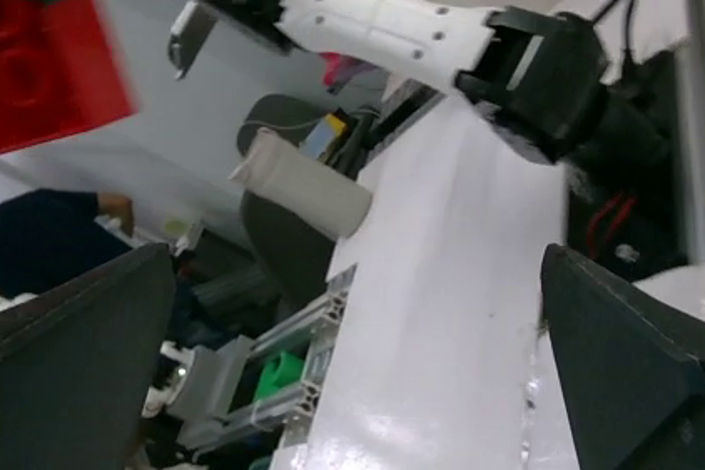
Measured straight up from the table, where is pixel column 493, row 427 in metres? 0.000 metres
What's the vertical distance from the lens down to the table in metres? 0.310 metres
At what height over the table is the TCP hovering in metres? 0.258 metres
